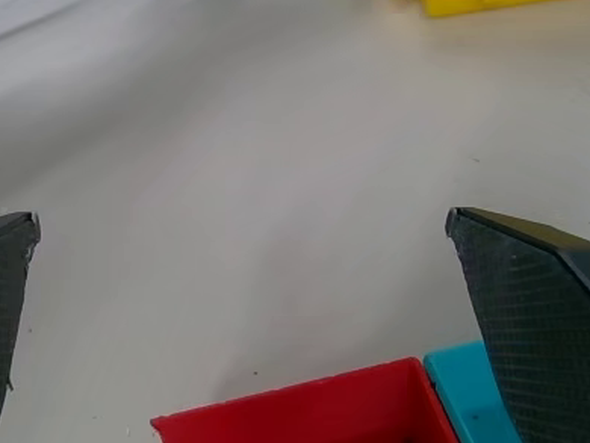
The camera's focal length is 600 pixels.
farther item, the point at (211, 315) vs the point at (543, 381): The point at (211, 315).
estimated depth of the point at (247, 312): 0.22m.
distance the point at (543, 381) to the point at (171, 306): 0.16m.
d(the point at (549, 307), the point at (247, 312)): 0.15m.
